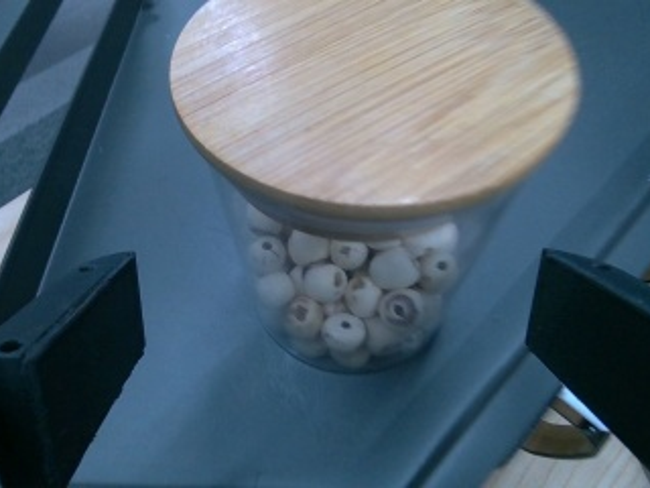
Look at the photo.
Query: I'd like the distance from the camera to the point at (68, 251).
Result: 167 millimetres
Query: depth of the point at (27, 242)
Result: 146 millimetres
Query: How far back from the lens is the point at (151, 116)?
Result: 210 millimetres
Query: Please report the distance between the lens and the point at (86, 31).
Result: 1461 millimetres
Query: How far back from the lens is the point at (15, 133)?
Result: 1220 millimetres
